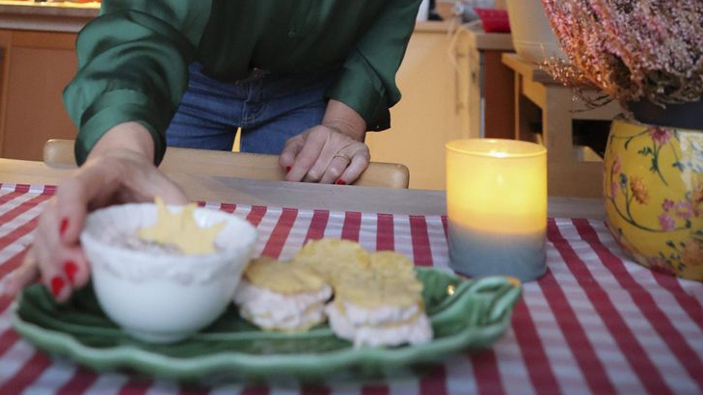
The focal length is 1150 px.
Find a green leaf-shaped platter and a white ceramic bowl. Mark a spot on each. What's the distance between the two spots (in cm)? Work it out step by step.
Green leaf-shaped platter: pixel (267, 349), depth ~ 73.4 cm
White ceramic bowl: pixel (162, 275), depth ~ 70.5 cm
Offset in the image plane ~ 8.2 cm
Depth offset = 73.4 - 70.5 = 2.9 cm
Total distance = sqrt(offset in the image plane**2 + depth offset**2) = sqrt(8.2**2 + 2.9**2) = 8.7 cm
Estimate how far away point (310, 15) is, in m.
1.428
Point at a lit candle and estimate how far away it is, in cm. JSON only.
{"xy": [497, 207], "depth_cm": 91.5}
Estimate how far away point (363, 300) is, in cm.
73.1
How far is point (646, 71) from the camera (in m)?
0.900
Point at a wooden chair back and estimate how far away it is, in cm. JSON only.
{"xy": [231, 165], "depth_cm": 135.0}
